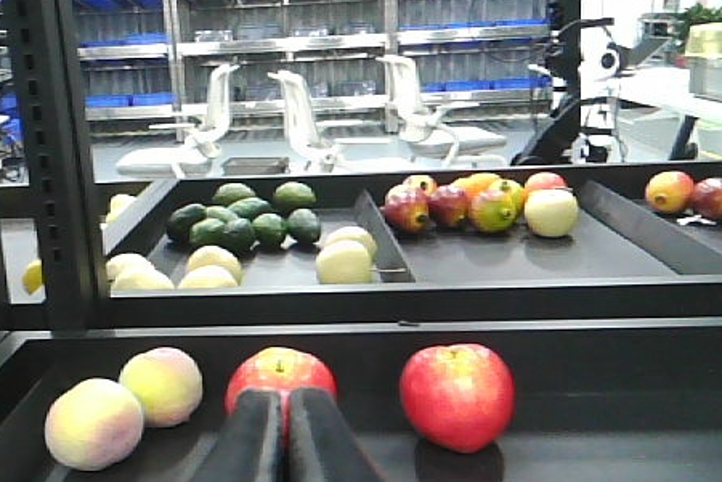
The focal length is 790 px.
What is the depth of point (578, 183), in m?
1.539
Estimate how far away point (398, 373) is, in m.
0.803
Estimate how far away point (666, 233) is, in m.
1.202
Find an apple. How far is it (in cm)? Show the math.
Position in the image: (454, 386)
Edge pixels: (401, 398), (514, 398)
Span in the image = 514 − 401 = 113 px
Real span ≈ 9.5 cm
Depth = focal length × real span / span in the image = 790 × 9.5 / 113 = 66.4 cm
